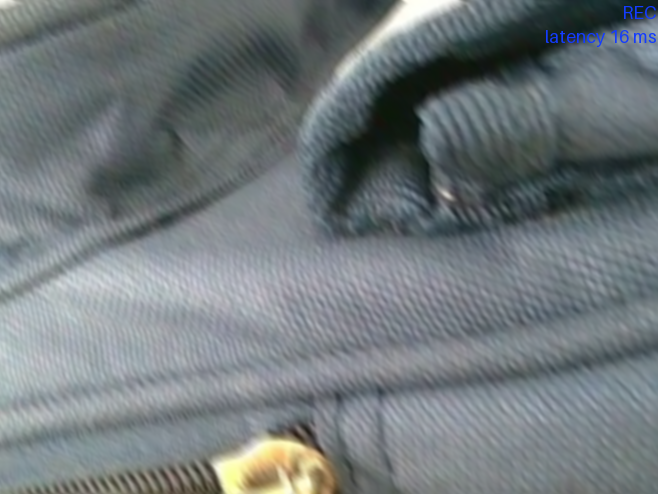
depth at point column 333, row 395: 8 centimetres
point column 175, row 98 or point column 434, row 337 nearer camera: point column 434, row 337
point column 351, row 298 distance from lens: 8 centimetres
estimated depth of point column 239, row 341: 9 centimetres
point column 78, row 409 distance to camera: 9 centimetres
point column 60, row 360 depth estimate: 10 centimetres
